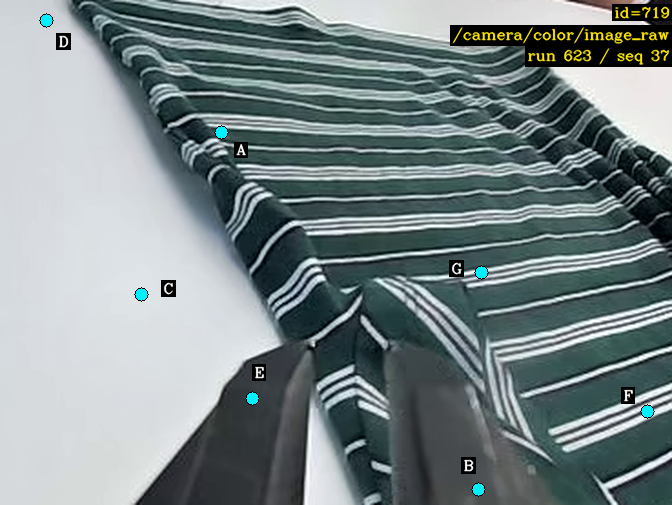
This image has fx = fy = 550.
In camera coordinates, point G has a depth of 24 centimetres.
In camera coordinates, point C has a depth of 18 centimetres.
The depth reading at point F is 21 centimetres.
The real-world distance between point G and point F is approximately 8 centimetres.
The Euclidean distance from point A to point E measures 20 centimetres.
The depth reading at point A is 25 centimetres.
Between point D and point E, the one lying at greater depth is point D.
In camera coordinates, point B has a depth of 6 centimetres.
